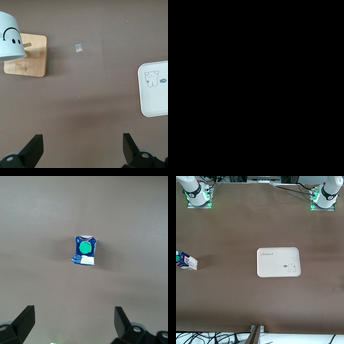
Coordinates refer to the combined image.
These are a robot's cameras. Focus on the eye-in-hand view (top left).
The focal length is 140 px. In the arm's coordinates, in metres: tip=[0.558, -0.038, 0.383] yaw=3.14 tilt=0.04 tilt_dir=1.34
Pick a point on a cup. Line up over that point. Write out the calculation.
Cup: at (0, 36)
Spot straight below the gripper: (90, 88)
Offset right in the picture ≈ -0.163 m
Offset up in the picture ≈ 0.145 m
Picture right, in the arm's axes = (cos(yaw), sin(yaw)) = (cos(3.14), sin(3.14)) = (-1.000, 0.002)
Picture up, in the arm's axes = (-sin(yaw), cos(yaw)) = (-0.002, -1.000)
Move = offset right * picture right + offset up * picture up = -0.163 * (-1.000, 0.002) + 0.145 * (-0.002, -1.000) = (0.163, -0.145) m
New position = tip + move = (0.558, -0.038) + (0.163, -0.145) = (0.721, -0.183) m
Length of the move = sqrt(0.163^2 + (-0.145)^2) = 0.218 m
Lined up to begin with (within 0.02 m)? 0.218 >= 0.02, so no
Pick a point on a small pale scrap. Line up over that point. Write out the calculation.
Small pale scrap: at (79, 48)
Spot straight below the gripper: (90, 88)
Offset right in the picture ≈ -0.042 m
Offset up in the picture ≈ 0.160 m
Picture right, in the arm's axes = (cos(yaw), sin(yaw)) = (cos(3.14), sin(3.14)) = (-1.000, 0.002)
Picture up, in the arm's axes = (-sin(yaw), cos(yaw)) = (-0.002, -1.000)
Move = offset right * picture right + offset up * picture up = -0.042 * (-1.000, 0.002) + 0.160 * (-0.002, -1.000) = (0.042, -0.160) m
New position = tip + move = (0.558, -0.038) + (0.042, -0.160) = (0.600, -0.198) m
Length of the move = sqrt(0.042^2 + (-0.160)^2) = 0.165 m
Lined up to begin with (within 0.02 m)? 0.165 >= 0.02, so no
